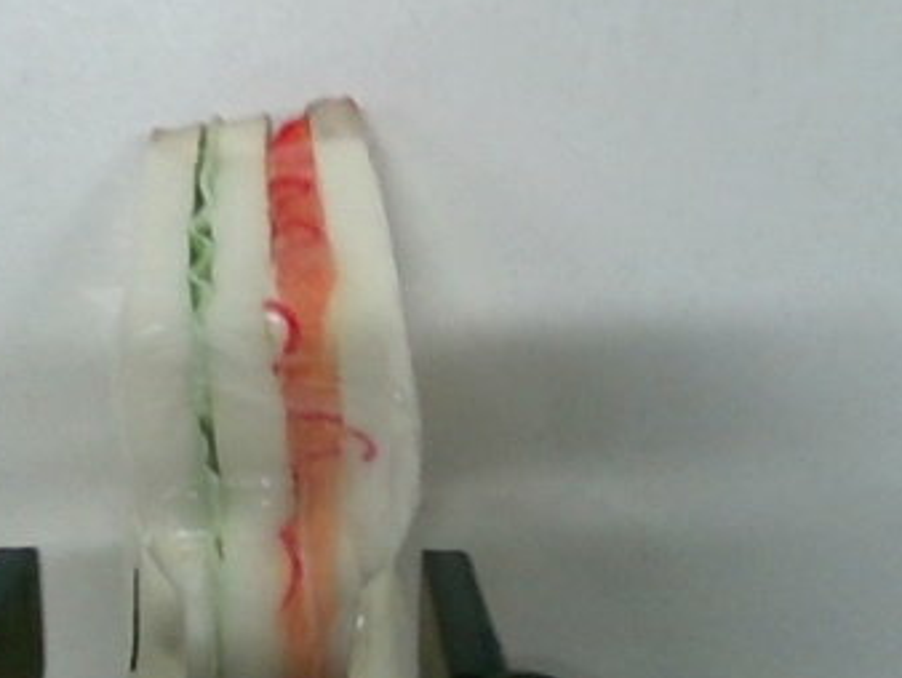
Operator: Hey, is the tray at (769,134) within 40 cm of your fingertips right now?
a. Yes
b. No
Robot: a. Yes
